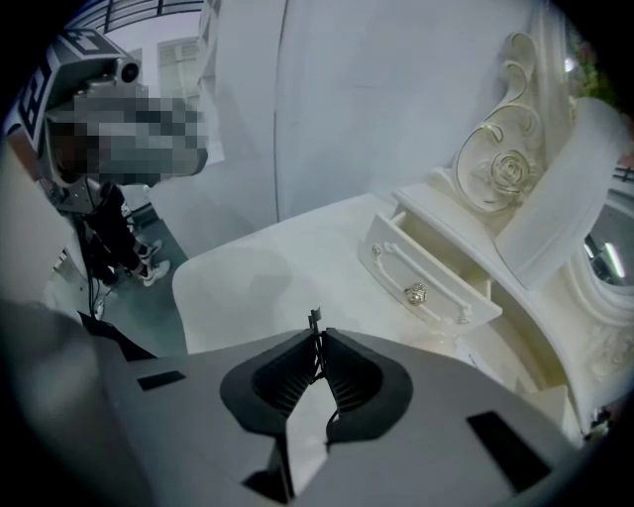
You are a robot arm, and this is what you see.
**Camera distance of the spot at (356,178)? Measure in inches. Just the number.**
15.3

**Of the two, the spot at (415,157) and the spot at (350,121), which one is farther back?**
spot at (350,121)

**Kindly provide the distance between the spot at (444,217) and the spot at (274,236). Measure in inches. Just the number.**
9.3

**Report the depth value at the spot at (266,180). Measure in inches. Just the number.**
27.9

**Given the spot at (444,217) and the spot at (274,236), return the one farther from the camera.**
spot at (274,236)

